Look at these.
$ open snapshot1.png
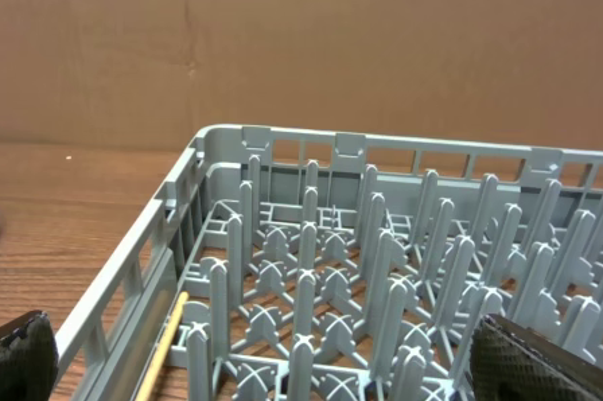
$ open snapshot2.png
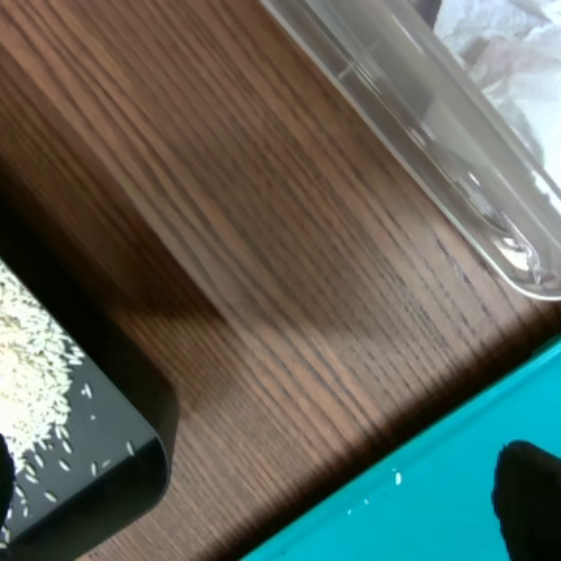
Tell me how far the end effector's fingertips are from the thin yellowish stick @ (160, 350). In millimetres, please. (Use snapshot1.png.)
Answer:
Close to 218 mm.
